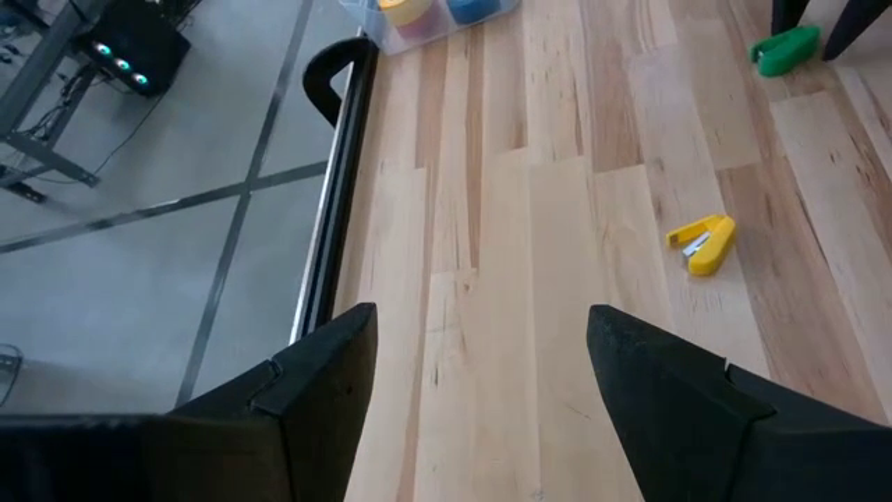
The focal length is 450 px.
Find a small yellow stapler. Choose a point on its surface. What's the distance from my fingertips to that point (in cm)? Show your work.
Where the fingertips would meet: at (491, 334), depth ~ 11.0 cm
Small yellow stapler: at (707, 232), depth ~ 29.1 cm
Forward = object depth - fingertip depth = 29.1 - 11.0 = 18.1 cm
Right of the fingertips ~ 15.8 cm
Down from the fingertips ~ -3.4 cm
Distance = sqrt(forward**2 + right**2 + down**2) = sqrt(18.1**2 + 15.8**2 + (-3.4)**2) = 24.3 cm
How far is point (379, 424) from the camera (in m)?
0.339
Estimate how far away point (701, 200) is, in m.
0.315
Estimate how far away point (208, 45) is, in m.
3.042
